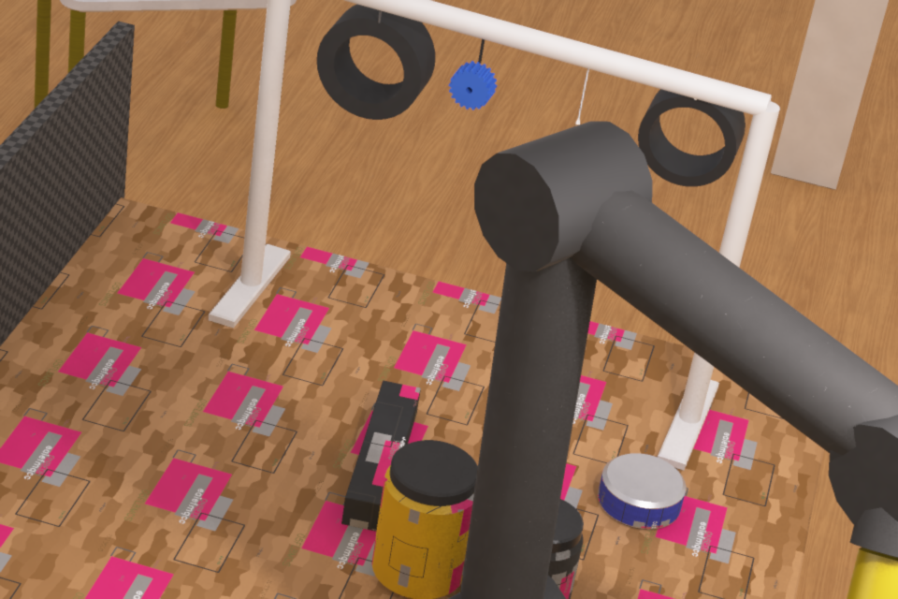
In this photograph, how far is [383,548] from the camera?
195.0 centimetres

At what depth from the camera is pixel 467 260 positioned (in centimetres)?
408.2

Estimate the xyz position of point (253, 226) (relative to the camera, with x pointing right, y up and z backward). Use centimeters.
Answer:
(-21.3, 7.9, -229.1)

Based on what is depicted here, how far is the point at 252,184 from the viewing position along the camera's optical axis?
89.18 inches

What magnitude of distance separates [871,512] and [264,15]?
3.472 metres

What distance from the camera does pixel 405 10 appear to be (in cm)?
209.6

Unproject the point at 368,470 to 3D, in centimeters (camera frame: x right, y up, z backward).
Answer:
(-7.9, -16.7, -205.9)

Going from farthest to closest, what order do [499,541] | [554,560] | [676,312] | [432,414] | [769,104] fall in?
1. [432,414]
2. [769,104]
3. [554,560]
4. [499,541]
5. [676,312]

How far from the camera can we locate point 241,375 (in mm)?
2216

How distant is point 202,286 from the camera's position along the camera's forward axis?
234.1 cm

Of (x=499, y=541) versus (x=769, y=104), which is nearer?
(x=499, y=541)

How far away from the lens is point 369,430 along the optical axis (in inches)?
83.10

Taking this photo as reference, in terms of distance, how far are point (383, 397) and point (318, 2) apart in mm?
2872

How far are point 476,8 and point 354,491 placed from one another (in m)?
3.097

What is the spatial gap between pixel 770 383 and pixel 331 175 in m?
2.813

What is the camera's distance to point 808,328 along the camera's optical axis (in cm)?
152.8

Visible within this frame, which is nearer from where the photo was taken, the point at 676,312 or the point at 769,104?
the point at 676,312

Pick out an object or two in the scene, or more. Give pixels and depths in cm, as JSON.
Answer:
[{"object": "gear", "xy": [472, 85], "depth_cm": 210.1}]
